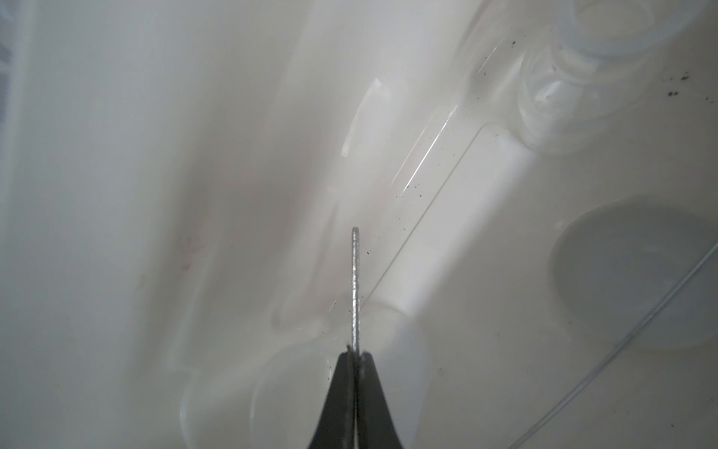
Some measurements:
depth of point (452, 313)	0.171 metres
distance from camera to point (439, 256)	0.175 metres
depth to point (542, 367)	0.147 metres
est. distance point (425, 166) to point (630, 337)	0.140 metres
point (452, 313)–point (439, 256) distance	0.037 metres
